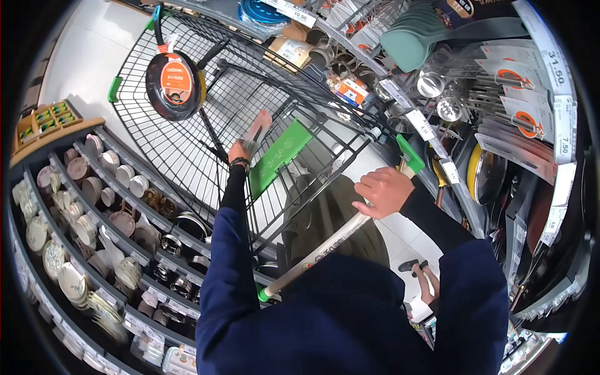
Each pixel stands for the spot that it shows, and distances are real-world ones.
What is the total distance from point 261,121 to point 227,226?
49.5 cm

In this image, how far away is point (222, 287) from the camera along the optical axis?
0.864ft

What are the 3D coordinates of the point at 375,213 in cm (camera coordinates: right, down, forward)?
(13.4, 3.4, 35.0)

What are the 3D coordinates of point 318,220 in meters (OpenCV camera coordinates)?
(0.052, 0.097, 0.737)

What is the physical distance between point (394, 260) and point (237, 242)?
2090 millimetres

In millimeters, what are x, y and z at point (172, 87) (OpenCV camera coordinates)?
(-503, -408, 518)

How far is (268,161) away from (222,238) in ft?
1.116

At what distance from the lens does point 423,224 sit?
1.025 ft

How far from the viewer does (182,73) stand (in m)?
0.470

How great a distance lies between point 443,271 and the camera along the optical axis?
262 millimetres

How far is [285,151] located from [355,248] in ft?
1.188

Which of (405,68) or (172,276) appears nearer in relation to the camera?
(405,68)

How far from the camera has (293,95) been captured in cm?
76.0

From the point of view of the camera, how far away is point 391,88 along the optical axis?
0.382 meters

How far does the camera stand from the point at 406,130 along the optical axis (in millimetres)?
899

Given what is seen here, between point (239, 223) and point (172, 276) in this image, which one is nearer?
point (239, 223)

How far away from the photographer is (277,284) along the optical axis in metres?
0.450

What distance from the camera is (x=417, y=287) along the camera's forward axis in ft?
7.746

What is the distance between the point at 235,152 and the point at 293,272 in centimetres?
41.3

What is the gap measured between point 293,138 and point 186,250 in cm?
100.0
